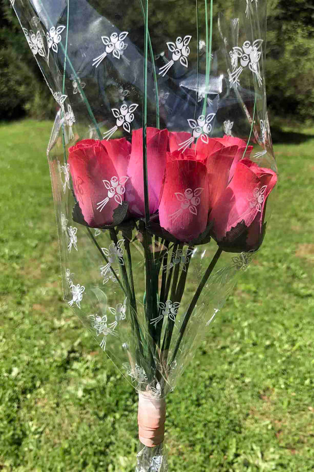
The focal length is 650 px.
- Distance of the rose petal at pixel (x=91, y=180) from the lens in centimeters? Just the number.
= 42.0
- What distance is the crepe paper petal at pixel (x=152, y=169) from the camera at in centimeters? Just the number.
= 41.6
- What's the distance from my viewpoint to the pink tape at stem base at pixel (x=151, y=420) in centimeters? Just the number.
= 50.4
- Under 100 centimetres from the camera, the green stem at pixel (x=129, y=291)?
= Yes.
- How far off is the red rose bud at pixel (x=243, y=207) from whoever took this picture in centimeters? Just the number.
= 41.8
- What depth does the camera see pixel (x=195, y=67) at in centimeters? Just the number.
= 42.5
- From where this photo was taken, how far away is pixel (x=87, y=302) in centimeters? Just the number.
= 48.5
